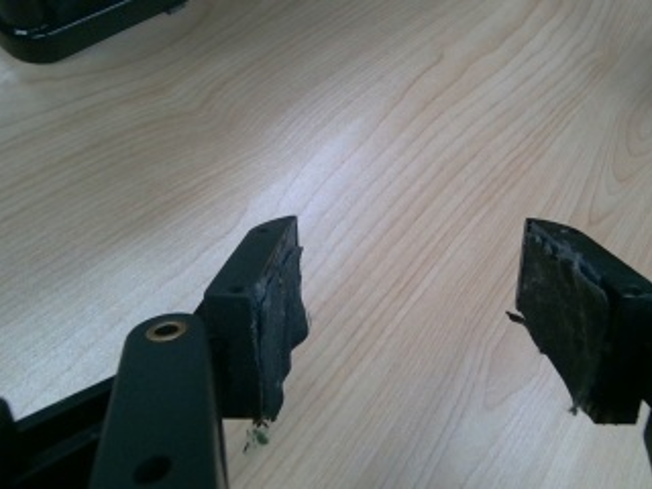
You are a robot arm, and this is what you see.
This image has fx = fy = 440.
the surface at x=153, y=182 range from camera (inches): 7.1
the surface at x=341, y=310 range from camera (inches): 7.1
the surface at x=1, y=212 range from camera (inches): 6.4
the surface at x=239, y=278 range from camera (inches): 3.0
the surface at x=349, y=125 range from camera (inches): 8.5
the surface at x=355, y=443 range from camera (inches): 6.3
